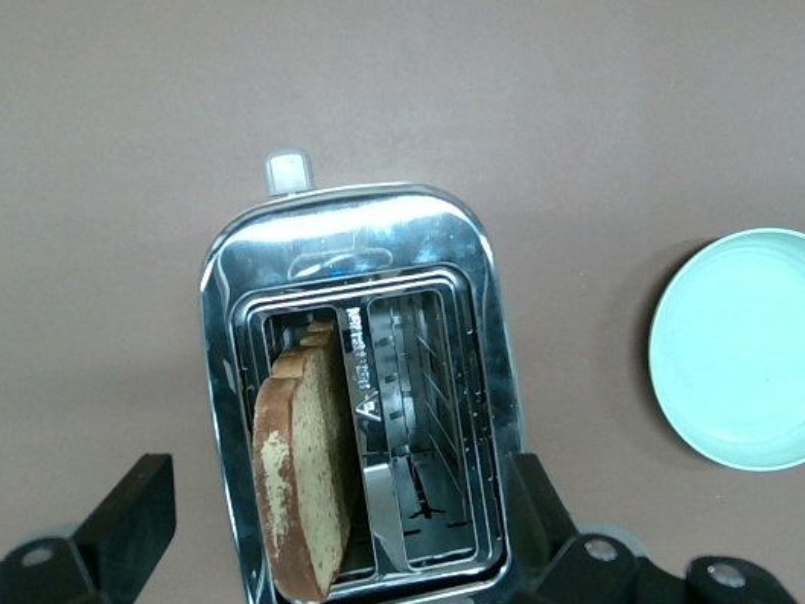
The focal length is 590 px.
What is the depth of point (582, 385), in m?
0.487
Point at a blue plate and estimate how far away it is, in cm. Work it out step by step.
Pixel: (755, 346)
Edge pixels: (755, 230), (755, 469)
Apparent span = 469 − 230 = 239 px
Physical span ≈ 19.7 cm
Depth = focal length × physical span ÷ apparent span = 590 × 19.7 ÷ 239 = 48.6 cm
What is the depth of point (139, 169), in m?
0.456
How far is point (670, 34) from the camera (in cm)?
48.6
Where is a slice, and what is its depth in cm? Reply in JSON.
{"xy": [305, 455], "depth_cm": 26.1}
